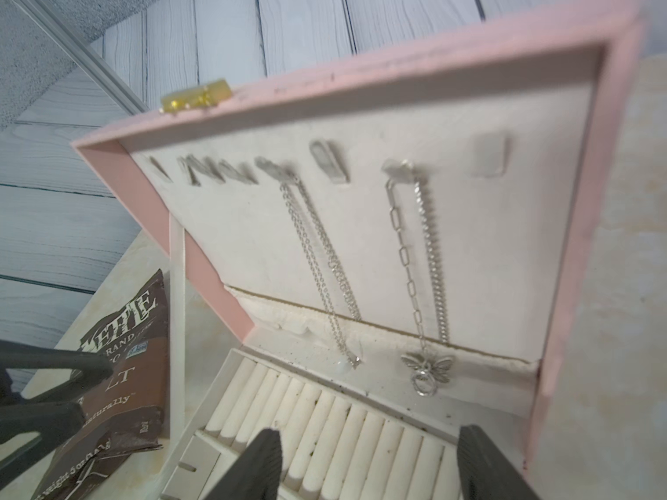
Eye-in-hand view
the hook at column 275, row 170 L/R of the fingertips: left
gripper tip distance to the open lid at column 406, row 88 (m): 0.096
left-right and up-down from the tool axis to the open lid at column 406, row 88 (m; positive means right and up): 0.010, 0.092
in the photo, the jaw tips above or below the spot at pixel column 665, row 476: above
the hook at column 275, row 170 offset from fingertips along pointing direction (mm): 63
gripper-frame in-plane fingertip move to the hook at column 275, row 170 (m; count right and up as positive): -0.040, 0.065
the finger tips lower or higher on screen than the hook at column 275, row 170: lower
